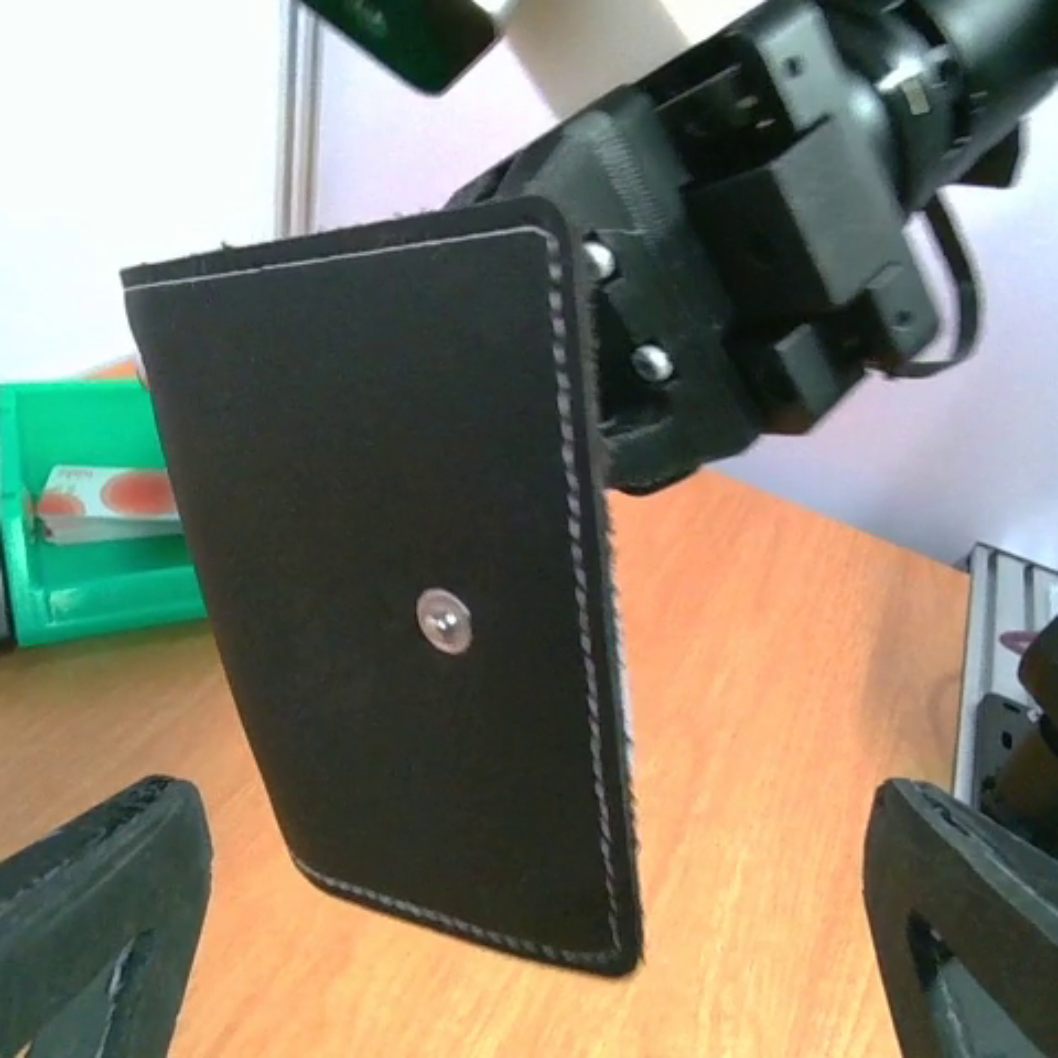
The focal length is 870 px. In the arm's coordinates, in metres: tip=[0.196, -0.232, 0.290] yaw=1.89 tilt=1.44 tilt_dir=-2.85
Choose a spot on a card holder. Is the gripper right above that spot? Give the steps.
Card holder: pixel (373, 395)
Spot straight below the gripper: below the image
Gap right in the image ≈ -0.027 m
Gap up in the image ≈ 0.040 m
Image right, in the arm's axes = (cos(yaw), sin(yaw)) = (cos(1.89), sin(1.89)) = (-0.314, 0.949)
Image up, in the arm's axes = (-sin(yaw), cos(yaw)) = (-0.949, -0.314)
Move = gap right × image right + gap up × image up = -0.027 × (-0.314, 0.949) + 0.040 × (-0.949, -0.314) = (-0.029, -0.038) m
Goal = tip + move = (0.196, -0.232) + (-0.029, -0.038) = (0.167, -0.270) m
Distance to move = √((-0.029)² + (-0.038)²) = 0.048 m
Lined up (within 0.02 m)? 0.048 ≥ 0.02, so no
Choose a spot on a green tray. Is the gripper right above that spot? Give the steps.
Green tray: pixel (84, 589)
Spot straight below the gripper: below the image
Gap right in the image ≈ -0.198 m
Gap up in the image ≈ 0.289 m
Image right, in the arm's axes = (cos(yaw), sin(yaw)) = (cos(1.89), sin(1.89)) = (-0.314, 0.949)
Image up, in the arm's axes = (-sin(yaw), cos(yaw)) = (-0.949, -0.314)
Move = gap right × image right + gap up × image up = -0.198 × (-0.314, 0.949) + 0.289 × (-0.949, -0.314) = (-0.212, -0.279) m
Goal = tip + move = (0.196, -0.232) + (-0.212, -0.279) = (-0.016, -0.511) m
Distance to move = √((-0.212)² + (-0.279)²) = 0.350 m
Lined up (within 0.02 m)? 0.350 ≥ 0.02, so no
